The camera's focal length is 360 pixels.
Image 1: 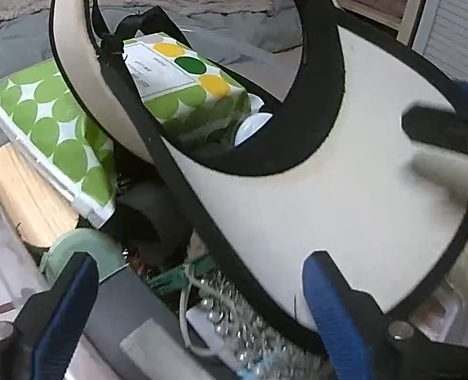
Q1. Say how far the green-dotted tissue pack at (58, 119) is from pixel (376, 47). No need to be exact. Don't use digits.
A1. Nineteen centimetres

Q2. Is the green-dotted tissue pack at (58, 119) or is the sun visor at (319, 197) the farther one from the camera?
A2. The green-dotted tissue pack

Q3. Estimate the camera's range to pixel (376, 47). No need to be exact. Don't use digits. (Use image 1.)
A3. Nineteen centimetres

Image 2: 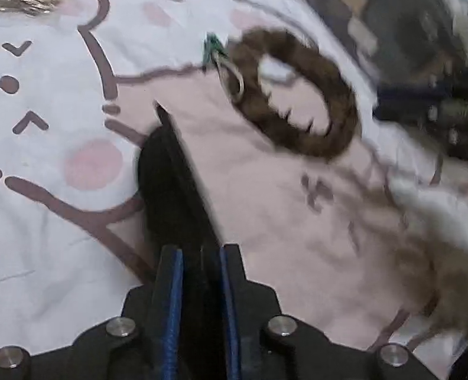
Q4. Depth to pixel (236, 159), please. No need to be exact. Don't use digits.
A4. Thirty-one centimetres

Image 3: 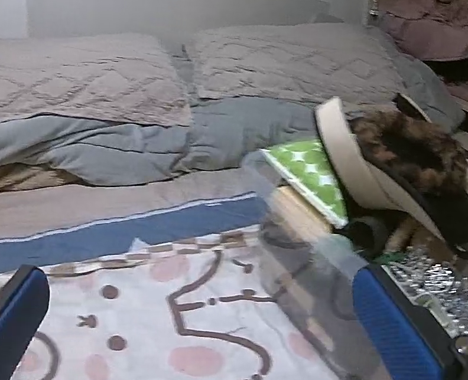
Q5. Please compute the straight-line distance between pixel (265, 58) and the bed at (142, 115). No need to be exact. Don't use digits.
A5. Forty-three centimetres

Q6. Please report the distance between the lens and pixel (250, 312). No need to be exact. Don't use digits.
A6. Forty-eight centimetres

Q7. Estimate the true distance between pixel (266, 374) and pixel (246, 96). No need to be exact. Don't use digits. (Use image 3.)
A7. Sixty-eight centimetres

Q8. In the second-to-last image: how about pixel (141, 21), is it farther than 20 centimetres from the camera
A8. Yep

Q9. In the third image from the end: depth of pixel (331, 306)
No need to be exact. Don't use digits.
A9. Nine centimetres

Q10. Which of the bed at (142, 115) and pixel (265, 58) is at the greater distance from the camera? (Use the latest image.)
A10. Pixel (265, 58)

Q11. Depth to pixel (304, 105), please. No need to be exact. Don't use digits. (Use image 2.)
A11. Thirty-seven centimetres

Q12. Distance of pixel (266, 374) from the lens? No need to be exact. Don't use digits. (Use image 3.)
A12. Thirty-nine centimetres

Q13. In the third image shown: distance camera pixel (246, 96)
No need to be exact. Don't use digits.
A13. Ninety centimetres

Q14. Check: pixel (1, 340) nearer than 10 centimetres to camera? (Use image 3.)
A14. Yep

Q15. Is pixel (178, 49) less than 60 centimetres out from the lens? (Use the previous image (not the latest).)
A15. Yep

